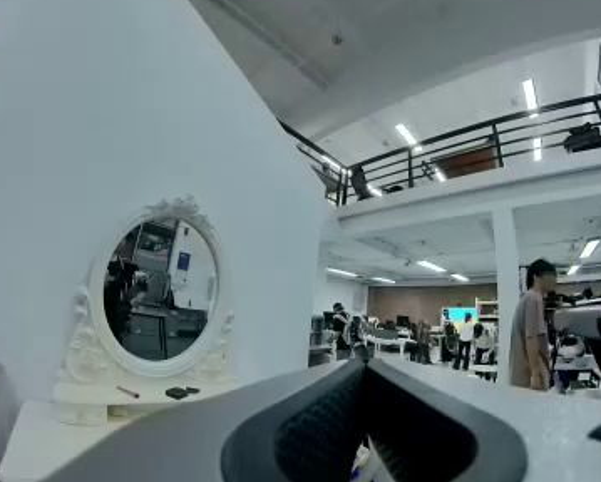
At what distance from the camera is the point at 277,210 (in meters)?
1.402

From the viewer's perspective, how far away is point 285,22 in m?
3.859

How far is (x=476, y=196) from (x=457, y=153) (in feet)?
2.661

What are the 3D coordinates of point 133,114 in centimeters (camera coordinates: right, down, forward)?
(-71.1, -50.7, 93.2)

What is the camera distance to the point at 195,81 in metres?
1.118

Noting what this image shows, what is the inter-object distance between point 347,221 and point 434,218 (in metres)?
1.469

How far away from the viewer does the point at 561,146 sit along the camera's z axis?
2.009 meters

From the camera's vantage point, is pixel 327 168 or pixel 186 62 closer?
pixel 186 62

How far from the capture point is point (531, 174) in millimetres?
1875

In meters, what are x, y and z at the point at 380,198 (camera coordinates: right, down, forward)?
(1.133, -0.618, 3.444)

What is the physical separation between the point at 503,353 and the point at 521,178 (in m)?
1.840

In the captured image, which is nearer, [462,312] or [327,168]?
[327,168]

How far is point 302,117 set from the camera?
5.884 meters

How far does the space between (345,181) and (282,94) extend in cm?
295.3

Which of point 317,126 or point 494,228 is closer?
point 494,228

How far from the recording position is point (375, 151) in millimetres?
6242

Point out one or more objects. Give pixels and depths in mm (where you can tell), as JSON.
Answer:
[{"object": "compact", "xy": [179, 395], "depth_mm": 858}, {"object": "mirror", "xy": [163, 292]}]

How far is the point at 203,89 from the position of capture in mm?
1150
